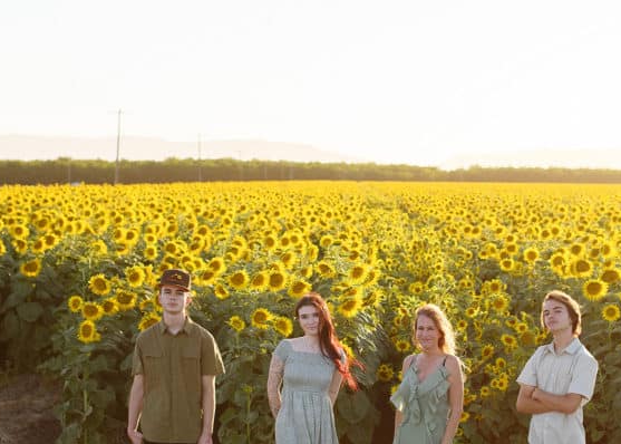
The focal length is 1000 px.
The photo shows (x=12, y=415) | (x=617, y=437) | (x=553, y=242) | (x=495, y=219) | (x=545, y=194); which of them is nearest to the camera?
(x=617, y=437)

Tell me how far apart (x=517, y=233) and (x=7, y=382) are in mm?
6816

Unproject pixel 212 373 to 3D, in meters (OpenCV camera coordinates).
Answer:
(-0.59, 0.91, 6.02)

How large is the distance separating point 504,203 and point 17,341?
1388cm

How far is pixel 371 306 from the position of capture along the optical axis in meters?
8.94

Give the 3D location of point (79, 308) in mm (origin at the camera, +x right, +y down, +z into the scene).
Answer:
(-1930, 725, 8419)

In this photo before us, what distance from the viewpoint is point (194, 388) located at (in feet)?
19.6

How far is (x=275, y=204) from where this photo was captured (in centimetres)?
1991

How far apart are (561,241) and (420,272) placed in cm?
187

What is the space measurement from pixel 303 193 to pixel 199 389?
24.5 metres

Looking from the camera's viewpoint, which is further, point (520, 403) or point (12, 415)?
point (12, 415)

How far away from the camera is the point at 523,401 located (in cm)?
546

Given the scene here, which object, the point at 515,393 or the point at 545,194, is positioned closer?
the point at 515,393

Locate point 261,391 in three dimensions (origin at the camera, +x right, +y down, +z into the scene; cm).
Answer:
(-37, 128, 757)

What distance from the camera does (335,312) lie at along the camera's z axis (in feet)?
26.7

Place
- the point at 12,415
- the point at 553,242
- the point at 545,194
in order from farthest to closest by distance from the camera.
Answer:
the point at 545,194
the point at 553,242
the point at 12,415

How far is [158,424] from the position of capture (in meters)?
5.95

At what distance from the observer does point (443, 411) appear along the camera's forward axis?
18.8 ft

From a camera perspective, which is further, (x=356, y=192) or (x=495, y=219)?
(x=356, y=192)

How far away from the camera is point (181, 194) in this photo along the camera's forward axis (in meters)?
25.8

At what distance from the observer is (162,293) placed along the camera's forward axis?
5.91 meters

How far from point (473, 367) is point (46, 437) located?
4.01 metres

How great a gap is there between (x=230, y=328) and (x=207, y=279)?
2.20 ft
